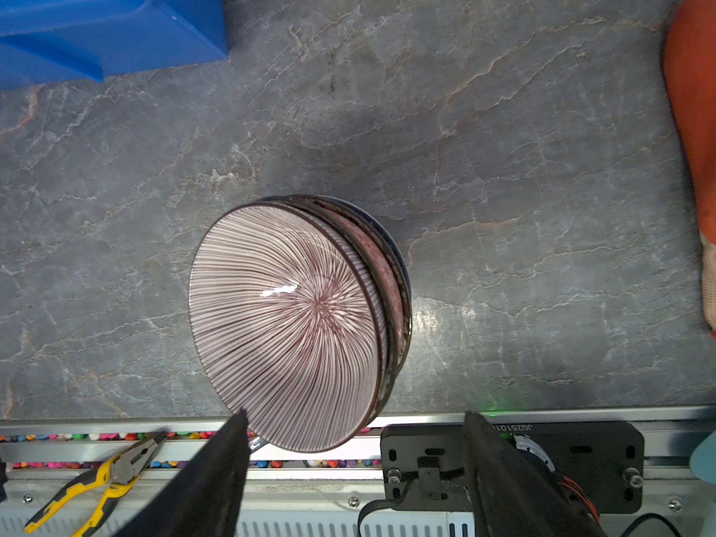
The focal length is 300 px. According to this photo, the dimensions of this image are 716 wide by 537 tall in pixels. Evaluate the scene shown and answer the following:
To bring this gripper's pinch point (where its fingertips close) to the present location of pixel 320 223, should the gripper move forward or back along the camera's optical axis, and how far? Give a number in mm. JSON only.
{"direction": "forward", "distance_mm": 29}

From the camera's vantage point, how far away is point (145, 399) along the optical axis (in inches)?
11.21

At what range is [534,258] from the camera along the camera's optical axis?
21.9cm

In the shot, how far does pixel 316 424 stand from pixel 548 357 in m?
0.18

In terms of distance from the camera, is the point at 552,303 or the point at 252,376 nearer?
the point at 252,376

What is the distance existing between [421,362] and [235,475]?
0.584 ft

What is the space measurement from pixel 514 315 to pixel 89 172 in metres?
0.36

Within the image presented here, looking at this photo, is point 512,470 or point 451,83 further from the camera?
point 451,83

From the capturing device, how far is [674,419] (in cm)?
23.2

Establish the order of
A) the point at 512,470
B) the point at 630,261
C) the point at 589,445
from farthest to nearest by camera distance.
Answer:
the point at 589,445 → the point at 630,261 → the point at 512,470

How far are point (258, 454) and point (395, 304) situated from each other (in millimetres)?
235

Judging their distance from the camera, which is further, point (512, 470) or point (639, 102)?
point (639, 102)

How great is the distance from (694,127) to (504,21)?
0.429 ft

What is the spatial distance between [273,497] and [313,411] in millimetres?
195

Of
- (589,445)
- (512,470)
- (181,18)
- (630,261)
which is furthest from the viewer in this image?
(589,445)

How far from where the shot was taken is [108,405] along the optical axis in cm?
29.1

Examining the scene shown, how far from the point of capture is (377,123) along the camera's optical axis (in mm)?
213

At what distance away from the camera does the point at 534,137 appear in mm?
203

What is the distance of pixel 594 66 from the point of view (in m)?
0.19

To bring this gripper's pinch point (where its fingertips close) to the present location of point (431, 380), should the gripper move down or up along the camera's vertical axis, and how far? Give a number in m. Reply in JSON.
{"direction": "down", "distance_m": 0.036}

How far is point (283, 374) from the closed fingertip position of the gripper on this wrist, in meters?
0.09

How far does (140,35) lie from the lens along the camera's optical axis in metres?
0.17

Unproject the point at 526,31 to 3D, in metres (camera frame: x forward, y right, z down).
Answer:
(0.191, 0.109, -0.144)

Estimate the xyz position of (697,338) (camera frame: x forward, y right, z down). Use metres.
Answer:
(0.218, 0.242, 0.047)

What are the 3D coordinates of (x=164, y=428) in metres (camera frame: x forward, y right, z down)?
(0.292, -0.186, 0.142)

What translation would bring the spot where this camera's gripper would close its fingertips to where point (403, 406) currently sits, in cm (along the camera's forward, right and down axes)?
(15.9, 4.0, 5.9)

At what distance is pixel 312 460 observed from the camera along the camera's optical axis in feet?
0.92
